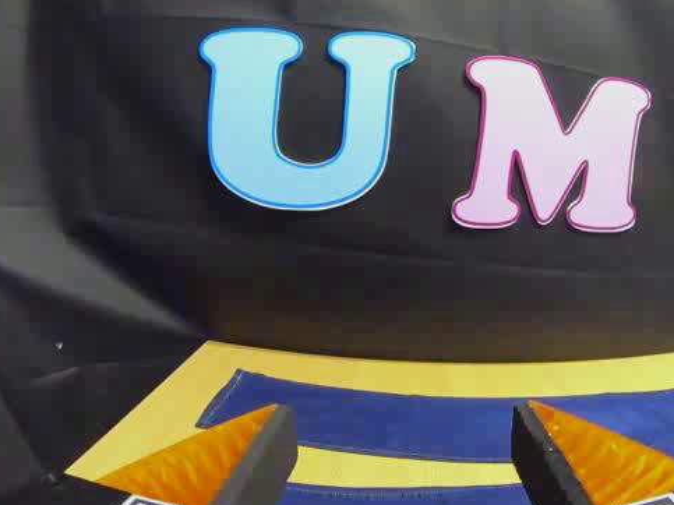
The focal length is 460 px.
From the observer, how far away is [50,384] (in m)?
0.74

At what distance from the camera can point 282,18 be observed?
55.6cm

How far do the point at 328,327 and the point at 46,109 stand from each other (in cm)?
66.1

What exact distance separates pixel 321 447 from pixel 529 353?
1.399 ft

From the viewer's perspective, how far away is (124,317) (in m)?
0.78

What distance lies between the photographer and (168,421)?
55.9cm

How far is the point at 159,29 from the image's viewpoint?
0.57 meters

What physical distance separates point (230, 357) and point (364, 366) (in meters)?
0.24

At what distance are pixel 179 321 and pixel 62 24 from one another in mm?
639

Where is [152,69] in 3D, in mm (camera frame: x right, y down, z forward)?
(-296, -307, 595)

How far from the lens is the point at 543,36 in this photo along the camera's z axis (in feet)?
1.75

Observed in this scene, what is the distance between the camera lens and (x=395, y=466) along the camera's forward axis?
51.5 centimetres

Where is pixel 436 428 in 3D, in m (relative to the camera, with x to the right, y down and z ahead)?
(0.133, 0.296, 0.595)

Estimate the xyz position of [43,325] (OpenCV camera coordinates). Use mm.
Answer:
(-604, 184, 762)

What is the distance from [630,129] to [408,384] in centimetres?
60.3

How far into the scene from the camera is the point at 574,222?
24.99 inches

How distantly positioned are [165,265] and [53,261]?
0.792 feet

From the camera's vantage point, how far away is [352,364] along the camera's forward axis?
30.95 inches
